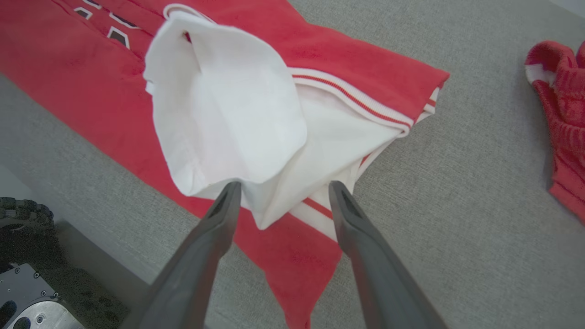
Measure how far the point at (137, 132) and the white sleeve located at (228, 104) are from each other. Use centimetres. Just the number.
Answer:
7.3
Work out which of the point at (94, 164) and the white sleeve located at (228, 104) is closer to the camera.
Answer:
white sleeve located at (228, 104)
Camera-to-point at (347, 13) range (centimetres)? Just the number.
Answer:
18.0
